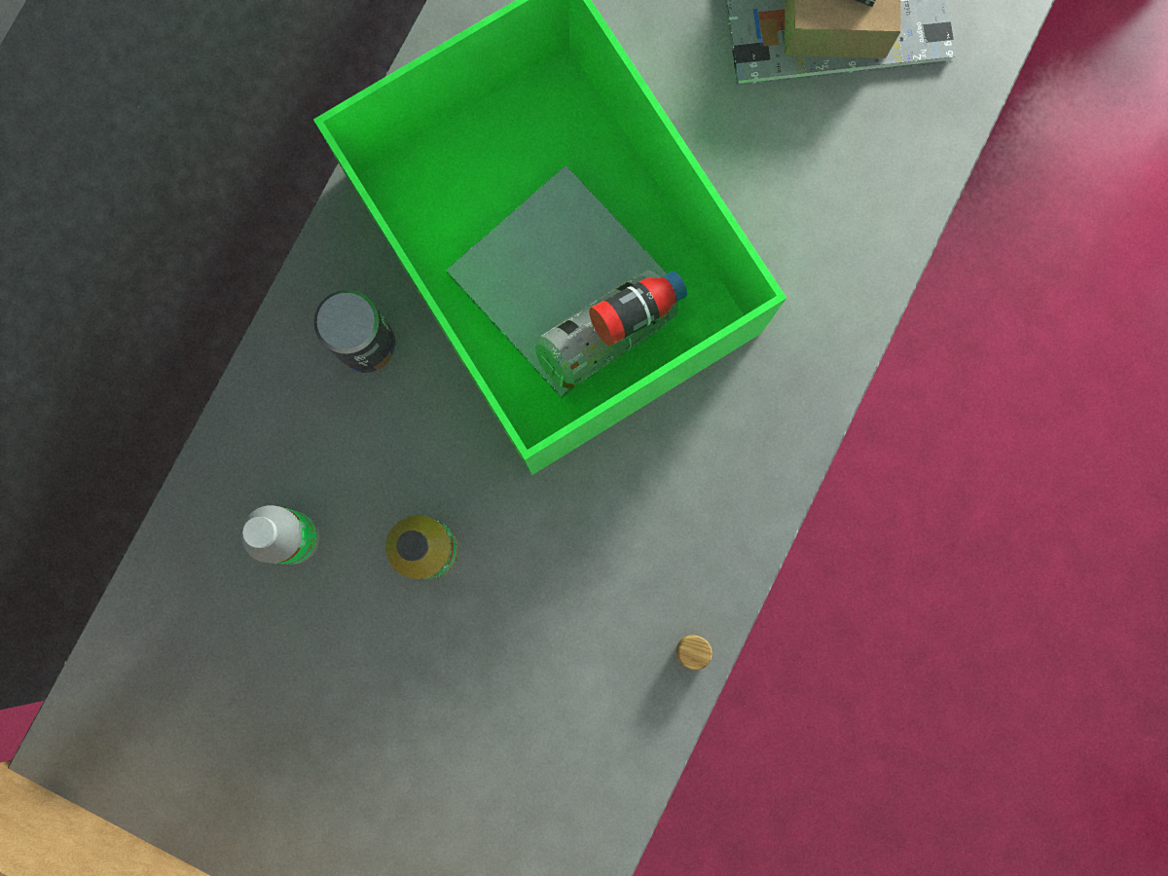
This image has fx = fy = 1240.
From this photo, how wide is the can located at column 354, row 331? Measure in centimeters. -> Approx. 6 centimetres
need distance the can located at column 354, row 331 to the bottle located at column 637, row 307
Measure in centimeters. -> Approx. 29 centimetres
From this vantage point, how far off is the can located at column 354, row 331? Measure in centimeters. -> Approx. 126 centimetres
